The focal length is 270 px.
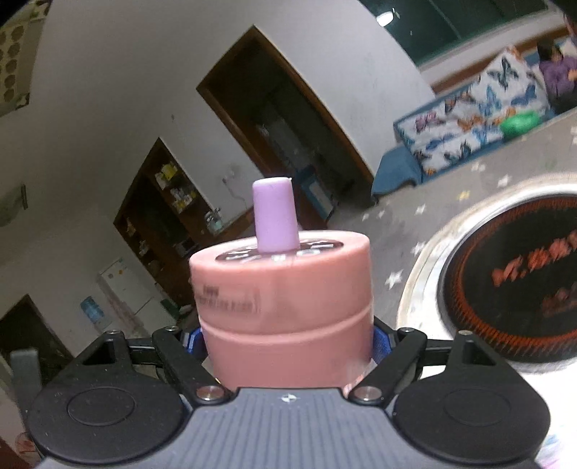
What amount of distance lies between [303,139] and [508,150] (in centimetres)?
396.7

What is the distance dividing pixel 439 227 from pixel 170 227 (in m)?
4.27

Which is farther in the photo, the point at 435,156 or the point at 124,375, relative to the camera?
the point at 435,156

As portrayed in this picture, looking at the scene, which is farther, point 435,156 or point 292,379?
point 435,156

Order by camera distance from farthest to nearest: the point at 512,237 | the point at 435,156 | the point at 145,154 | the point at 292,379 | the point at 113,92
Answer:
the point at 145,154 > the point at 113,92 > the point at 435,156 > the point at 512,237 > the point at 292,379

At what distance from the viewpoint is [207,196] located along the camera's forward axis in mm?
2909

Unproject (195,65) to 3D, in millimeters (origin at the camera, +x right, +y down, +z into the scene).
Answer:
(-901, -1830, 2080)

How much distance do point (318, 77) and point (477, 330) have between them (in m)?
2.15

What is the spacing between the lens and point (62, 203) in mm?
3207

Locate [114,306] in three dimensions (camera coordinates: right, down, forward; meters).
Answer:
(-2.780, 0.892, 3.609)

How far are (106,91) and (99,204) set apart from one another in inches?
104.65

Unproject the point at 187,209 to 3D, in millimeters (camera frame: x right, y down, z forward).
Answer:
(-1318, -544, 3371)

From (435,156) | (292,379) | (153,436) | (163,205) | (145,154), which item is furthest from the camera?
(163,205)

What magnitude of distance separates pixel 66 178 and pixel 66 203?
27.61 inches

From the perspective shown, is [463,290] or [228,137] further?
[228,137]

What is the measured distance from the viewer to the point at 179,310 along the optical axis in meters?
4.15

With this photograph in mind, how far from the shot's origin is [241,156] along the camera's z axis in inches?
96.74

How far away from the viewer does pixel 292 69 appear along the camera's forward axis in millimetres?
1813

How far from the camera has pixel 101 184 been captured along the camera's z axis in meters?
3.71

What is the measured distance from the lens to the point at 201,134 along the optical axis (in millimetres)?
2502

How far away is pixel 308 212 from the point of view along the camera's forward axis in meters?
2.64

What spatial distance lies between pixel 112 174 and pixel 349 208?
11.814 feet

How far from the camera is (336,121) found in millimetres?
1919
